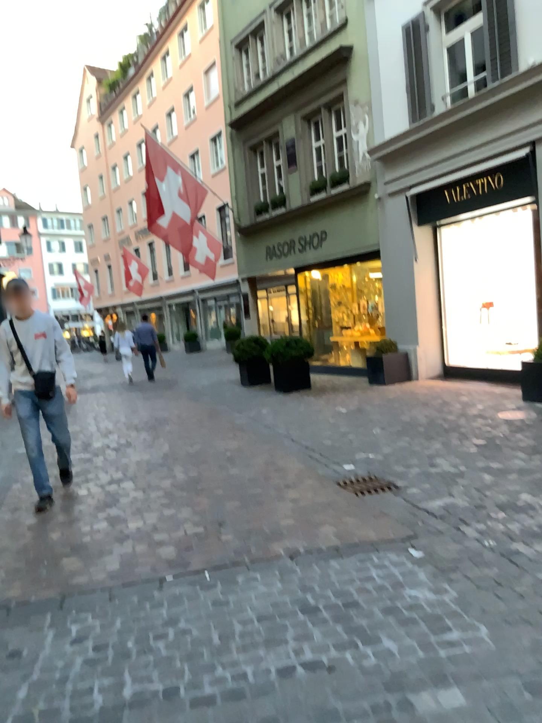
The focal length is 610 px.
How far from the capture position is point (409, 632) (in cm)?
238

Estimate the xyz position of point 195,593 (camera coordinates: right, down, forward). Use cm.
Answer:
(-36, 113, 287)

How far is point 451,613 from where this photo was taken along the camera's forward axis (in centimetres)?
252

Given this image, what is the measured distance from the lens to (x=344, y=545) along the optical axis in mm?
3338

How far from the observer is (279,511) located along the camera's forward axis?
156 inches

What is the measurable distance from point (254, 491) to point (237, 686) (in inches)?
90.2

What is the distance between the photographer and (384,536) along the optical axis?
3.42m

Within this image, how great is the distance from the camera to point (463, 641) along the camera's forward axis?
231cm

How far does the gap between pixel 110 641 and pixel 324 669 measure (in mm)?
918

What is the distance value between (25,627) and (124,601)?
0.44 metres

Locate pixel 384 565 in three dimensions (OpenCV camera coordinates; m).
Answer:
(0.57, 1.06, 3.04)

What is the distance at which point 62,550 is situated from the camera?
3.59 m

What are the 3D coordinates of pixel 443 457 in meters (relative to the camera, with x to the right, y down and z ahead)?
(1.40, 0.84, 4.89)

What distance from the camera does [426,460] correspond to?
4.86 metres

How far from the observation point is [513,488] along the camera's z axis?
159 inches
